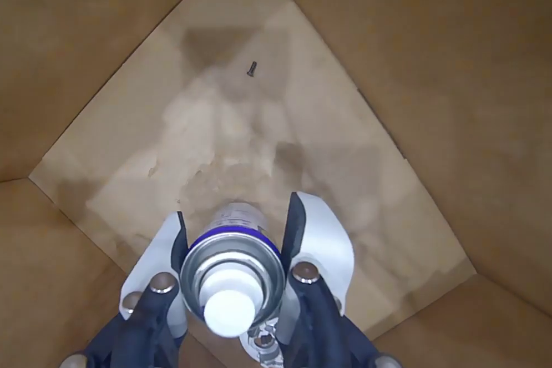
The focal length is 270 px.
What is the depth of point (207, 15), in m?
0.17
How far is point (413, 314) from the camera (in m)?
0.21
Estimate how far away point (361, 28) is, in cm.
12.4
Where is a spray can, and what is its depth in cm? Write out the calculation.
Location: (232, 276)
Endpoints: (201, 318), (266, 235)
Size in the image = √((266 - 201)² + (318 - 235)²) = 105 px
Physical size ≈ 3.5 cm
Distance from the camera = focal length × physical size / size in the image = 270 × 3.5 / 105 = 9.0 cm
